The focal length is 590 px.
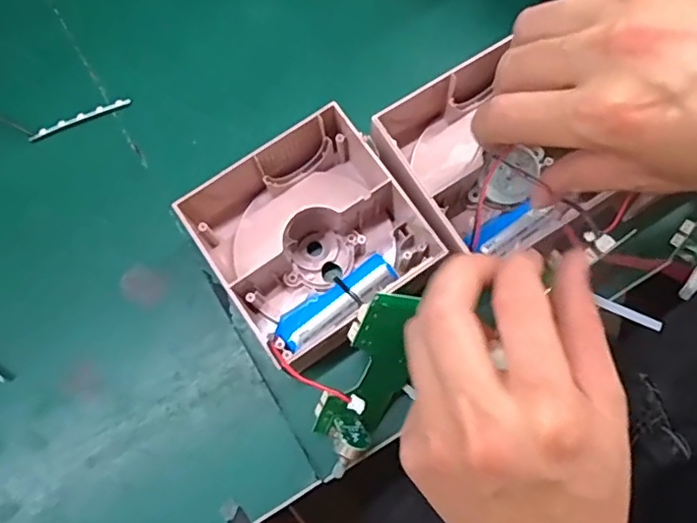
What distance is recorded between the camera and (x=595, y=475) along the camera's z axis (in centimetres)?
20.9

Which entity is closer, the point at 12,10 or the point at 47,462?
the point at 47,462

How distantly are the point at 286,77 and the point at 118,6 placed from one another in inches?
4.66

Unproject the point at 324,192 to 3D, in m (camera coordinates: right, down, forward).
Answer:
(-0.014, -0.039, 0.331)

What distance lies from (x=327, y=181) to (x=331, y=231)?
0.03 metres

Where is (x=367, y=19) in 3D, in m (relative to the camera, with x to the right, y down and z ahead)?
(0.012, -0.154, 0.373)

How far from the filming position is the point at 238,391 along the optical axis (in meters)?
0.32

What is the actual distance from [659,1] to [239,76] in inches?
9.46

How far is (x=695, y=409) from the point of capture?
0.44 m

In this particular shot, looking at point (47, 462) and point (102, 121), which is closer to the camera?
point (47, 462)

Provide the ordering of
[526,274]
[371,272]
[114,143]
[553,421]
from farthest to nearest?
1. [114,143]
2. [371,272]
3. [526,274]
4. [553,421]

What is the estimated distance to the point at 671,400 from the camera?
44.2cm

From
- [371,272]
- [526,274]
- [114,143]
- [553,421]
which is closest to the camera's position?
[553,421]

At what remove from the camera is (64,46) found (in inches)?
14.57

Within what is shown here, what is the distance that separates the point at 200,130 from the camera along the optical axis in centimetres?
35.7

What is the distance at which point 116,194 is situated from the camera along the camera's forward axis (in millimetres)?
345

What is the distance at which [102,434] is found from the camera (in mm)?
313

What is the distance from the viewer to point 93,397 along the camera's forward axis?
317mm

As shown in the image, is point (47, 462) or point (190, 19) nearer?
point (47, 462)

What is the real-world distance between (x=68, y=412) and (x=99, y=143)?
0.16m

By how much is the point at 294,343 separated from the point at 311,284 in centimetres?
3.9

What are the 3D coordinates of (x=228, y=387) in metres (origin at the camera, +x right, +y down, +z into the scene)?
(-0.065, 0.068, 0.319)

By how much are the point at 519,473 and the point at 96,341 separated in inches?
9.30
